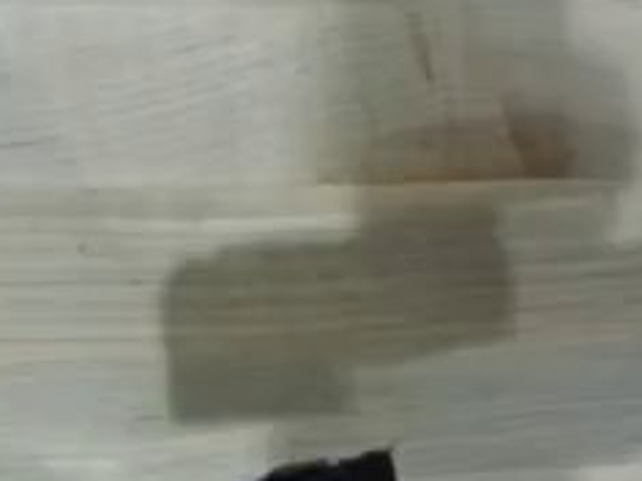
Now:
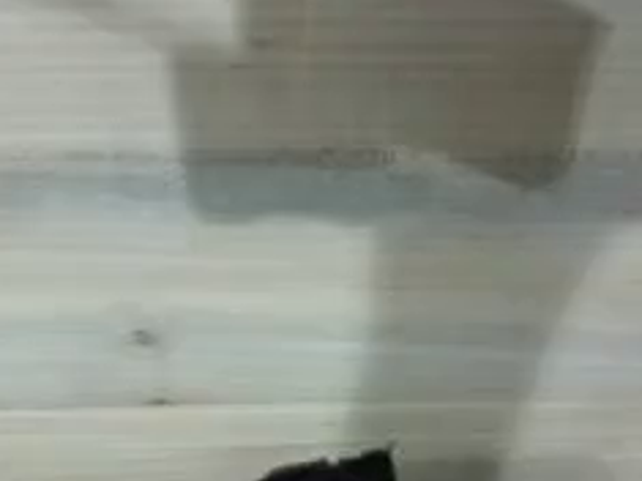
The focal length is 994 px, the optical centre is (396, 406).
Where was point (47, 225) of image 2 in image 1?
out of view
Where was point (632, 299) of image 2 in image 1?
out of view
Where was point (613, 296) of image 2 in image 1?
out of view
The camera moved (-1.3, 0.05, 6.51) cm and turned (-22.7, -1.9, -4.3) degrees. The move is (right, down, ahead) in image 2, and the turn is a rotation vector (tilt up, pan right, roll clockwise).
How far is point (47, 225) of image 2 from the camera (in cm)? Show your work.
Match in image 1: out of view, so can't triangulate
Depth ≈ 26.9 cm
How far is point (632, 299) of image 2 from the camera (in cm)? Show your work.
Match in image 1: out of view, so can't triangulate
Depth ≈ 30.2 cm
